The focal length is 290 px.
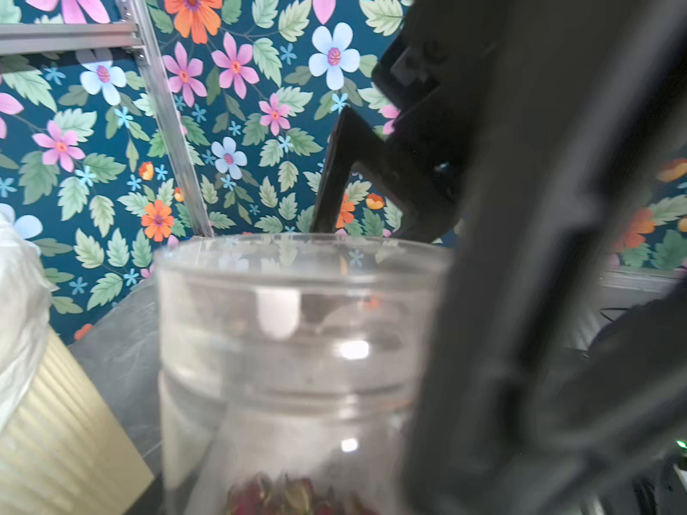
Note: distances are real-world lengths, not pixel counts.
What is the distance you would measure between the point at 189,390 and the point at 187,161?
0.70 m

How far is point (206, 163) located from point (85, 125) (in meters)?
0.23

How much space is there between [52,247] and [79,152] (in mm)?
155

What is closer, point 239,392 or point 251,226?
point 239,392

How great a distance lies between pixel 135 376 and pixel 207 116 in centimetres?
48.0

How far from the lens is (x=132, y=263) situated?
1.837 ft

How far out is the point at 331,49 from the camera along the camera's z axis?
0.48 metres

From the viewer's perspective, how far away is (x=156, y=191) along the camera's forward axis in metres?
0.59

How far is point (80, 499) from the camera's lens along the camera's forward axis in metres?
0.06

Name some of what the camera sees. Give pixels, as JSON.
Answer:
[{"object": "tea", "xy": [288, 495]}]

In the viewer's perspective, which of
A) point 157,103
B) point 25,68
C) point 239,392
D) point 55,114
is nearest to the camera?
point 239,392

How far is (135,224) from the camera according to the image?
0.56 meters

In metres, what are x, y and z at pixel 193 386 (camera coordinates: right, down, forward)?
(-0.034, 0.027, 0.061)

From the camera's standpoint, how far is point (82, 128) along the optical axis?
444 millimetres

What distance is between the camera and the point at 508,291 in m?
0.04

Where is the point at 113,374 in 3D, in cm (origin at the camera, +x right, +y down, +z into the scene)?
(-34.8, 16.6, 40.1)

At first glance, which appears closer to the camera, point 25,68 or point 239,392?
point 239,392

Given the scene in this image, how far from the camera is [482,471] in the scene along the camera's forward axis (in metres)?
0.04
